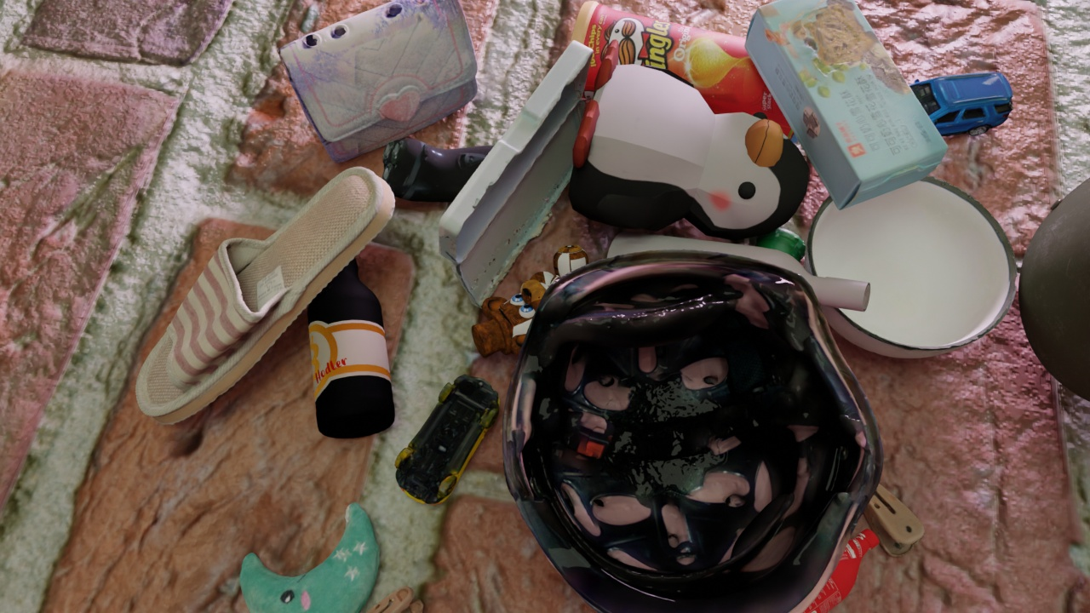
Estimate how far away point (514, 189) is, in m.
0.617
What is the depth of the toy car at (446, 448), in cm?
60.7
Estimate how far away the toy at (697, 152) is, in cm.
64.2
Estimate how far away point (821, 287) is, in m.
0.574
